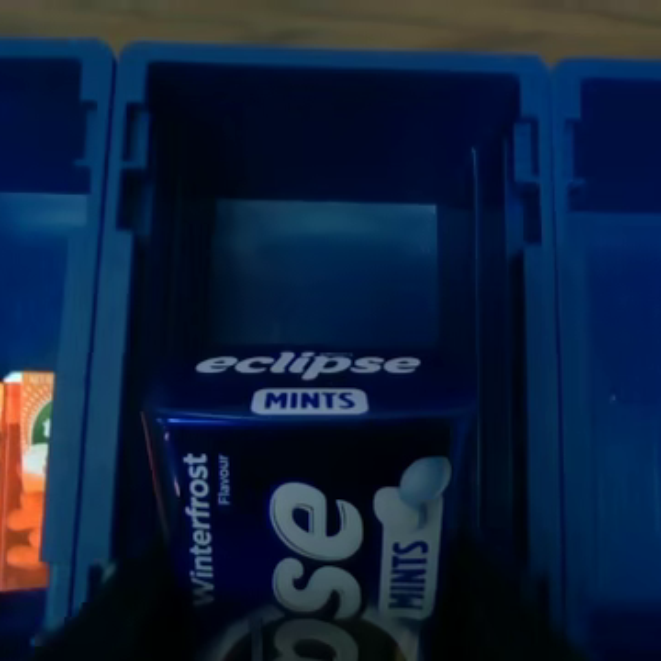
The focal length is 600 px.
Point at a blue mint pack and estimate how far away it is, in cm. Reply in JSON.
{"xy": [305, 439], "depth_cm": 6.4}
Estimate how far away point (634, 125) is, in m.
0.156
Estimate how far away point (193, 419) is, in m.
0.065
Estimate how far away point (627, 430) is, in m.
0.203
